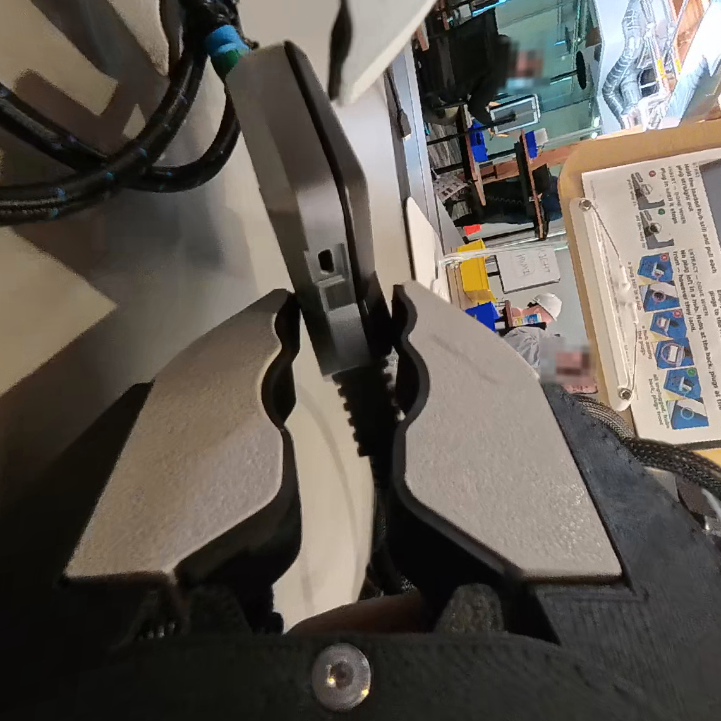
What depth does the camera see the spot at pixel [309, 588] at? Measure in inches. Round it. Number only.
8
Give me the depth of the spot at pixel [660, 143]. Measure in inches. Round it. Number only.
20
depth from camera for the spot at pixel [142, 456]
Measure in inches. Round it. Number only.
3
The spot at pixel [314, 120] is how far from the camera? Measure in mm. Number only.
90
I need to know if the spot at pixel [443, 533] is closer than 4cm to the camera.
no
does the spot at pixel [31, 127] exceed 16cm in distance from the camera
no
